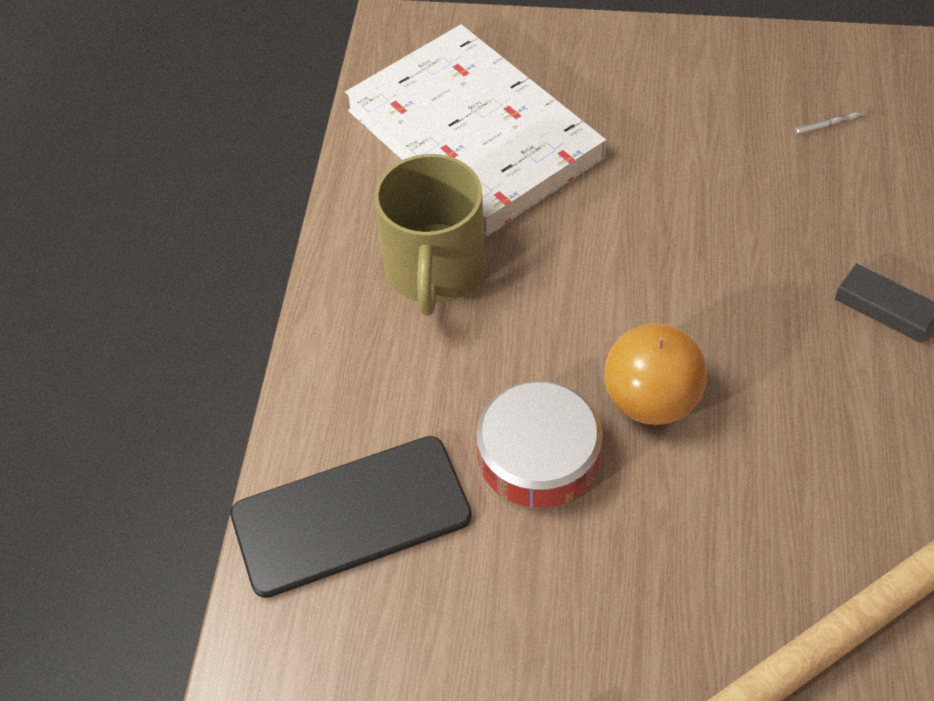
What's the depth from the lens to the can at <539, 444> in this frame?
The depth is 824 mm.
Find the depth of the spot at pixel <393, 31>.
I'd say 1112 mm.
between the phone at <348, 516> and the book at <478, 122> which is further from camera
The book sits farther back.
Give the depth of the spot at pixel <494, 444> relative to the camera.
Somewhere near 824 mm.
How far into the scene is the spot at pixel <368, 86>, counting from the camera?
The spot at pixel <368, 86> sits about 1041 mm away.
